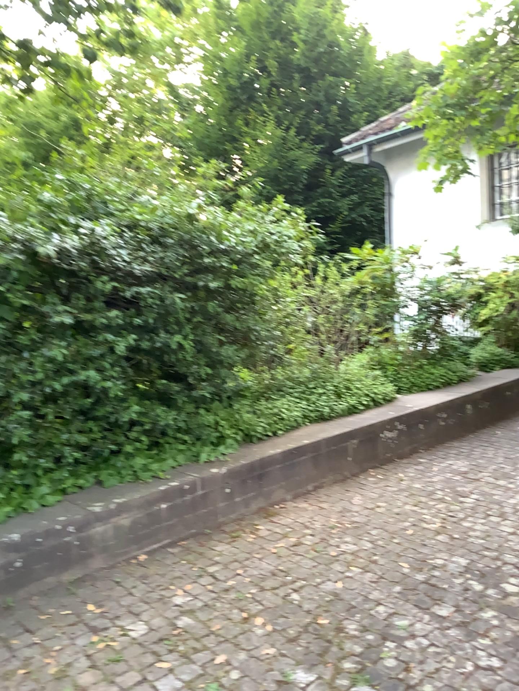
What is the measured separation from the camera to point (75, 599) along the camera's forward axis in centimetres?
286

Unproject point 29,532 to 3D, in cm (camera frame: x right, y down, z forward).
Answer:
(-119, 97, 297)

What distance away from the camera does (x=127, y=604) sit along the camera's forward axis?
2.80 m

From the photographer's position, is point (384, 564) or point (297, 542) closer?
point (384, 564)

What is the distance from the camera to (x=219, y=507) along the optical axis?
379cm

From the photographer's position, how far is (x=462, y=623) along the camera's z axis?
8.48ft

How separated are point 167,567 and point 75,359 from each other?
1316 millimetres

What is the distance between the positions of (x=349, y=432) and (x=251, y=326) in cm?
124

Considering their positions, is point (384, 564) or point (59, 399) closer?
point (384, 564)

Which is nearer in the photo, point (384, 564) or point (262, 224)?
point (384, 564)

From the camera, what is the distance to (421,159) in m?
4.55

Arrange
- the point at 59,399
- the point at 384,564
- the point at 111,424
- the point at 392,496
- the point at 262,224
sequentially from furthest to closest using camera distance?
the point at 392,496 → the point at 262,224 → the point at 111,424 → the point at 59,399 → the point at 384,564

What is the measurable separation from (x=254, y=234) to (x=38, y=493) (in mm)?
2108

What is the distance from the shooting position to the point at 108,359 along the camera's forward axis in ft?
11.6

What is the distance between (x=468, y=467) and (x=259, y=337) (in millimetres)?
2078

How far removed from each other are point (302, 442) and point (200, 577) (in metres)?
1.53

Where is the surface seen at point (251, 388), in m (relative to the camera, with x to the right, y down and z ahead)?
(-0.07, 0.35, 4.43)

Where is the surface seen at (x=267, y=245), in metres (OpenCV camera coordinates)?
(0.05, -0.68, 4.02)

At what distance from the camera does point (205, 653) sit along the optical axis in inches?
94.9

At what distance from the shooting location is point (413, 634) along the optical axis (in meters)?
2.51

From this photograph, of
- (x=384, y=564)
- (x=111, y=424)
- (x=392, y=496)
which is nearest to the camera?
(x=384, y=564)

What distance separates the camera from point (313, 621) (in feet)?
8.63

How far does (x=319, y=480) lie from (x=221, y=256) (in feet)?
6.24
